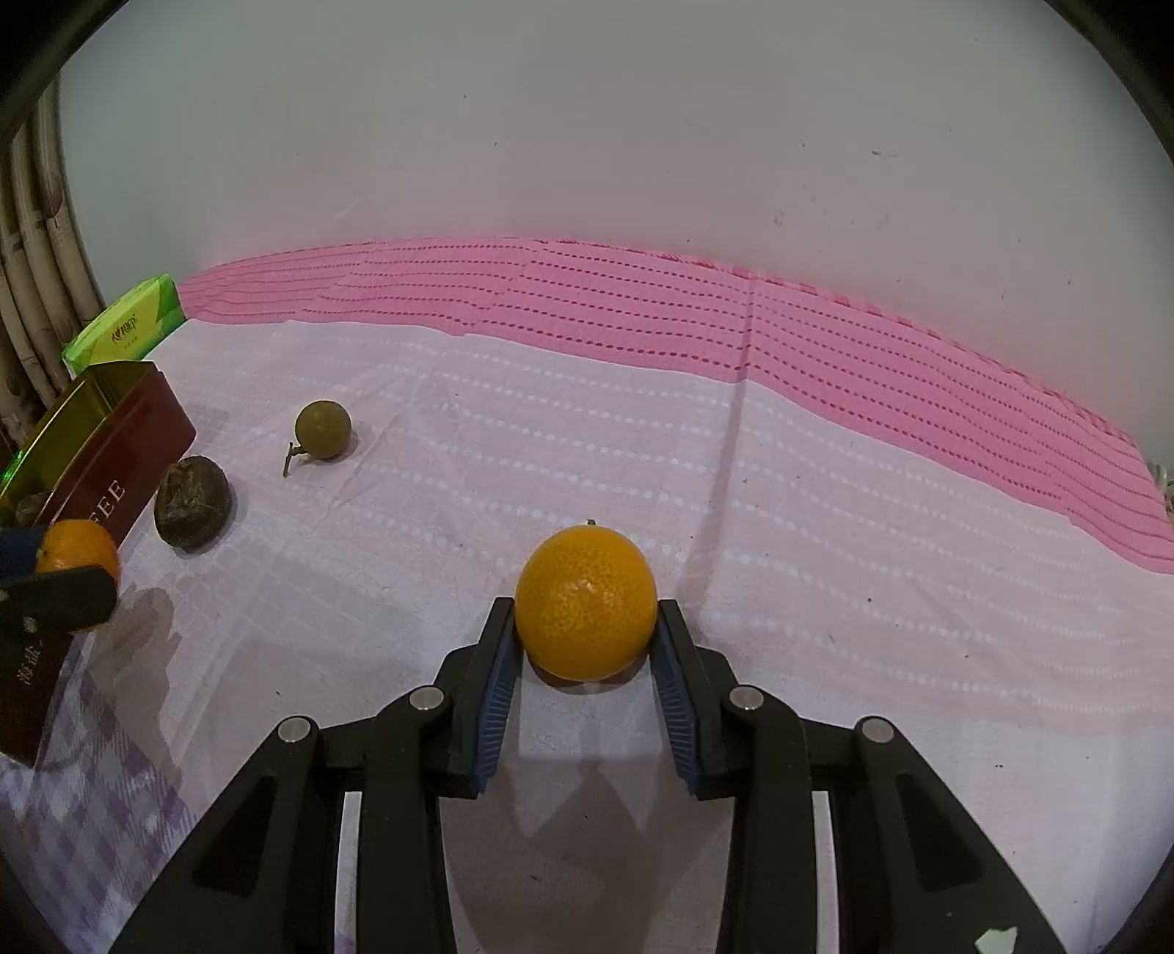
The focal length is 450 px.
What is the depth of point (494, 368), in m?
0.20
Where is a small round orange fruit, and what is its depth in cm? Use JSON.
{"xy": [585, 601], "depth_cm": 10.0}
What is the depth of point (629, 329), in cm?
22.8
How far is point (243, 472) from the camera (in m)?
0.17
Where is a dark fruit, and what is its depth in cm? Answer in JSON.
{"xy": [323, 422], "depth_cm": 15.9}
